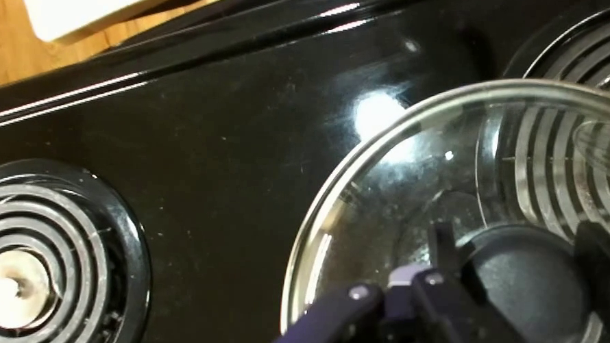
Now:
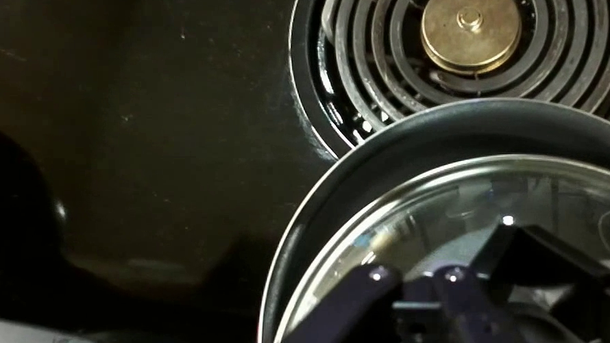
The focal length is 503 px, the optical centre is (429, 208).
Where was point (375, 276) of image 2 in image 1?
moved
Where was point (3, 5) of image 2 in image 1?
[173, 302]
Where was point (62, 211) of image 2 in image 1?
out of view
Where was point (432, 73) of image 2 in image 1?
out of view
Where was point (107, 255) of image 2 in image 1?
out of view
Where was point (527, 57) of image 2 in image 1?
out of view
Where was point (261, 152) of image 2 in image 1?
out of view
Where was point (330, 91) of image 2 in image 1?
hidden
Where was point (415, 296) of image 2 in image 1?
on the gripper
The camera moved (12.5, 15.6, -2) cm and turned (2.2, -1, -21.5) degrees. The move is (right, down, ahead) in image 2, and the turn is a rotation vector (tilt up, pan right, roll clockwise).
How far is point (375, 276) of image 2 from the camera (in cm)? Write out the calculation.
In image 1: it moved, so can't triangulate
Depth ≈ 12.2 cm
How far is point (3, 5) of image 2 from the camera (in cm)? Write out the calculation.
In image 1: (173, 302)
Lens distortion: small
With the camera's turn undone = (173, 302) rotated by (-2.2, 1, 21.5) degrees = (163, 222)
Disparity in y = 222 - 5 = 217 px
Pixels from centre = 222 - 208 = 14 px
Depth = (focal length × move down - pixels from centre × move ahead) / disparity = (503 × 15.6 - 14 × (-2)) / 217 = (7846.8 - (-28)) / 217 = 7874.8 / 217 = 36.3 cm
